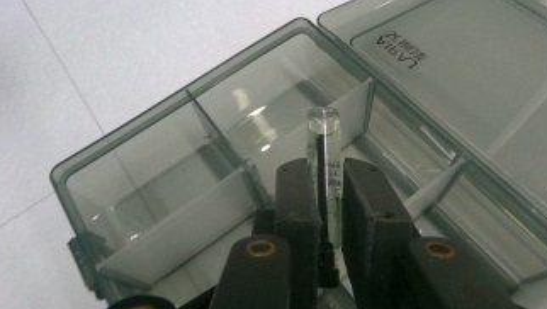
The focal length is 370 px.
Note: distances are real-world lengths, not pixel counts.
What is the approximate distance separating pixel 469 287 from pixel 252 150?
14.2cm

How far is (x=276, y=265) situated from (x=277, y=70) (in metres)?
0.162

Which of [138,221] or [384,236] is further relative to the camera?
[138,221]

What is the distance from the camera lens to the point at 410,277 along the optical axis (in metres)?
0.066

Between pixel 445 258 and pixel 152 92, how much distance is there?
192mm

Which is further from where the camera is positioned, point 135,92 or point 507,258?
point 135,92

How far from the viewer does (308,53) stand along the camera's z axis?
0.209m

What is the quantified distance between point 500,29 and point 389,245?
19.4 centimetres

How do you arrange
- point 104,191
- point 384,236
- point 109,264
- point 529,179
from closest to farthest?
point 384,236 → point 109,264 → point 529,179 → point 104,191

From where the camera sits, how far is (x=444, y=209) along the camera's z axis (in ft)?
0.527

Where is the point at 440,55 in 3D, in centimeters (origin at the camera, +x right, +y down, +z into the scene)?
(9.3, -5.5, 20.3)

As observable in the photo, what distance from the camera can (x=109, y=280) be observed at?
0.420 feet

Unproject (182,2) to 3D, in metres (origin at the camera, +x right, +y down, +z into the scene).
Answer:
(-0.060, -0.101, 0.252)

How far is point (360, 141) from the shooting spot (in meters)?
0.184

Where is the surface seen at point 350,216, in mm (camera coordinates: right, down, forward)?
(18, 15, 85)

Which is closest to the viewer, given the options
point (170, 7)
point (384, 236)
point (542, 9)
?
point (384, 236)

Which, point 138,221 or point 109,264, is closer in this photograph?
point 109,264

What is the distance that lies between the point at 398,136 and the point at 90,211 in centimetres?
15.6

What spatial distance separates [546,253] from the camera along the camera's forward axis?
0.477ft

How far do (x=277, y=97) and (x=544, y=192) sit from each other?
0.450ft

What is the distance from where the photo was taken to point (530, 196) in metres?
0.159

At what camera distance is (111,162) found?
0.191m

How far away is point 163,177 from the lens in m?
0.189
